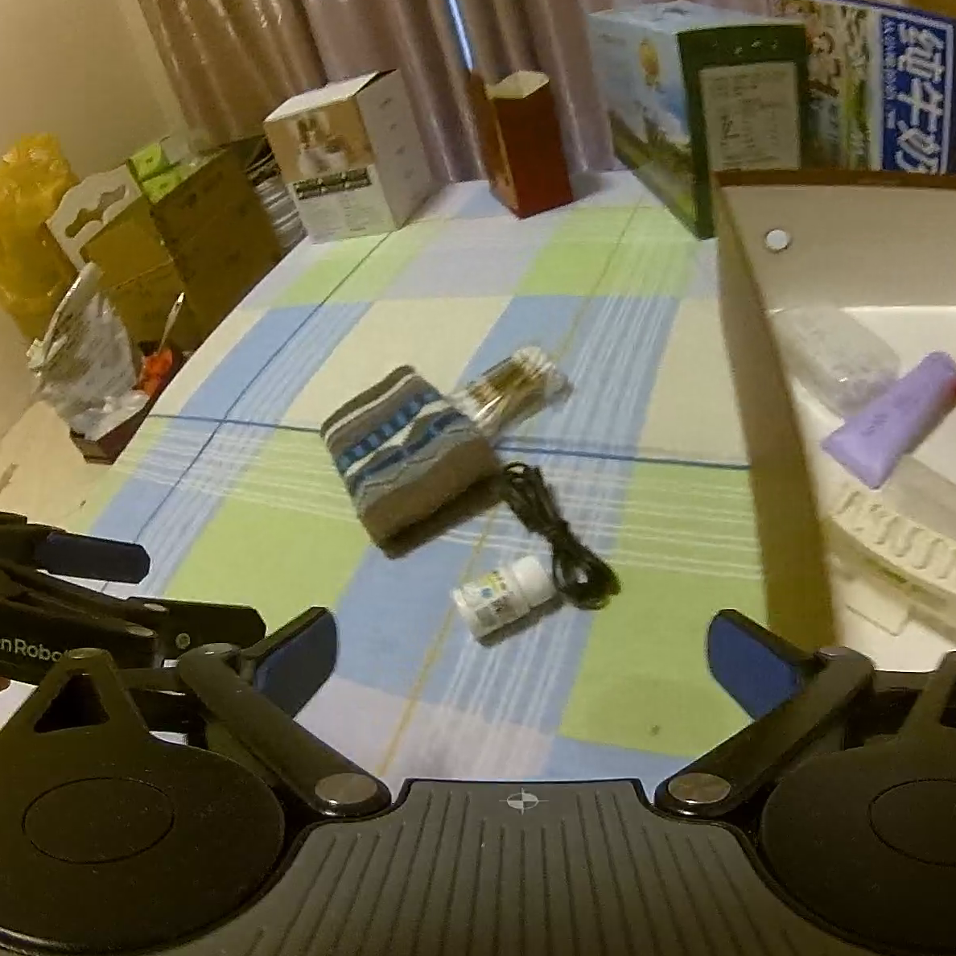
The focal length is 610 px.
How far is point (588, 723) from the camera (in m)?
0.26
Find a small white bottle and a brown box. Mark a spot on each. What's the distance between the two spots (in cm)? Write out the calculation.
Small white bottle: at (498, 598), depth: about 28.9 cm
Brown box: at (521, 141), depth: about 55.3 cm
Gap across the image: about 40.0 cm
Depth gap = 55.3 - 28.9 = 26.4 cm
Distance = sqrt(gap across the image^2 + depth gap^2) = sqrt(40.0^2 + 26.4^2) = 47.9 cm
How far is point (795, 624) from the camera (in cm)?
19.9
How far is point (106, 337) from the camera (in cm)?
102.5
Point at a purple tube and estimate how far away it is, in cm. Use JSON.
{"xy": [874, 438], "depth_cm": 30.9}
